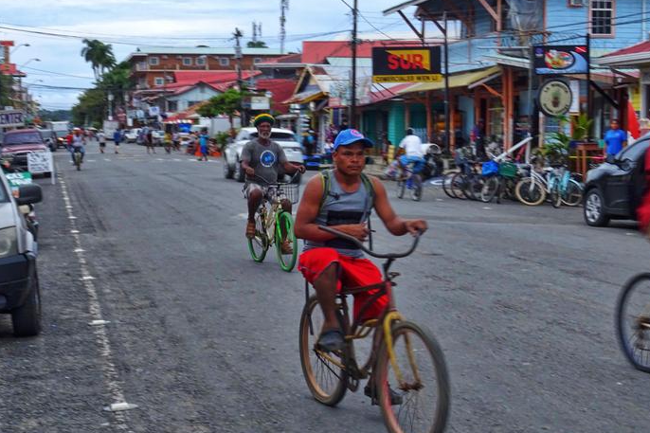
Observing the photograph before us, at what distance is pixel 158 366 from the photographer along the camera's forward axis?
22.4ft

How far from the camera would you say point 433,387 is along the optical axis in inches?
183

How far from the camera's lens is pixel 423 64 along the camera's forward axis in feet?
110

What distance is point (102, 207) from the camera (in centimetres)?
2067

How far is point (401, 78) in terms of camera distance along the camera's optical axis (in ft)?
111

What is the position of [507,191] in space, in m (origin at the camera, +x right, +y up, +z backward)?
(4.65, 0.63, -23.94)

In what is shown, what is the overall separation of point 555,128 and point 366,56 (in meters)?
30.0

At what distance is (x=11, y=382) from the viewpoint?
649 centimetres

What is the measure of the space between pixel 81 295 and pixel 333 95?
41.0 m

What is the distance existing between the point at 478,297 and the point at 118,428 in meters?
4.81

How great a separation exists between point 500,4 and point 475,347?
2742 cm

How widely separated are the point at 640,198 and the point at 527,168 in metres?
7.64

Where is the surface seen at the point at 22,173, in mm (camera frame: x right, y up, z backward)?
(-5199, 733, -16166)

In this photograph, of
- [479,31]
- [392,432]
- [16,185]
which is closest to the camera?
[392,432]

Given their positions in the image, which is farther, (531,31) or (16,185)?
(531,31)

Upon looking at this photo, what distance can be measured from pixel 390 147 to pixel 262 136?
1060 inches

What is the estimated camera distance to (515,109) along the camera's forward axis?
107 ft

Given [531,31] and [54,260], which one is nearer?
[54,260]

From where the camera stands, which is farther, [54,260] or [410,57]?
[410,57]

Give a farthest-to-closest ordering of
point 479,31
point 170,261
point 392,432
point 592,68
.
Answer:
point 479,31, point 592,68, point 170,261, point 392,432

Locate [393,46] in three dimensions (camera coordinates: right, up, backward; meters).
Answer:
(2.53, 6.24, -34.49)

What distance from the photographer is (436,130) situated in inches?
1580

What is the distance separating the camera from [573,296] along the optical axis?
30.7 feet
